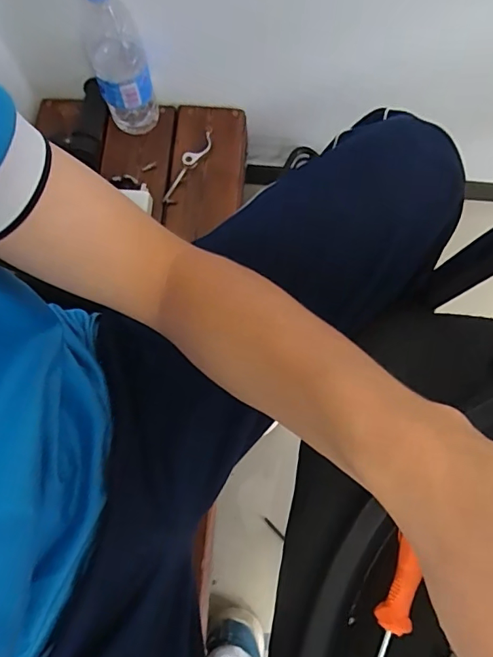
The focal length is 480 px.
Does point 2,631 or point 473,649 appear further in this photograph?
point 2,631

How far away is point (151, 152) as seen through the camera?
2.333 ft

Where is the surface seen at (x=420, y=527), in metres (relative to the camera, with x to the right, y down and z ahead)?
(0.053, 0.061, 0.141)

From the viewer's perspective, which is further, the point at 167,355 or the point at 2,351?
the point at 167,355

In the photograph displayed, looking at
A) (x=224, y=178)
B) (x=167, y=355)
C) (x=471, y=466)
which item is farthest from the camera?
(x=224, y=178)

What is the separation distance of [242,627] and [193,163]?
2.156 feet

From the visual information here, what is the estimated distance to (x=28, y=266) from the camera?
0.29 metres

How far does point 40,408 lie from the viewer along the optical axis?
0.37 meters

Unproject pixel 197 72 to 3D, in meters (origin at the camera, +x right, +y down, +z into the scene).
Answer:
(-0.062, -0.327, 0.645)

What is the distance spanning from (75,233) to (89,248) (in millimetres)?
13

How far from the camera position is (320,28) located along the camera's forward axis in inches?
20.75

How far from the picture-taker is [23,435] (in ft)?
1.15

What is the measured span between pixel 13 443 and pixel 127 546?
5.22 inches

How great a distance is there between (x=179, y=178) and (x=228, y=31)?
20.0 centimetres

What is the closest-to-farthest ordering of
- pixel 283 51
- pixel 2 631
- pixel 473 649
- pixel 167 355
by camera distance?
1. pixel 473 649
2. pixel 2 631
3. pixel 167 355
4. pixel 283 51

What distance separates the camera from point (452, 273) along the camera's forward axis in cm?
35.6

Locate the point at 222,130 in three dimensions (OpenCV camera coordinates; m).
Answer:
(-0.033, -0.281, 0.709)

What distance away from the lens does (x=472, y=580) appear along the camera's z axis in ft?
0.41

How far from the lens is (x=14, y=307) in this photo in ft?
1.14

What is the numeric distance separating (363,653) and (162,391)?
25.9 cm

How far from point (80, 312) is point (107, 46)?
33.1cm

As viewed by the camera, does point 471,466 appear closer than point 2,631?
Yes

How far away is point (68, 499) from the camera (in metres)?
0.37
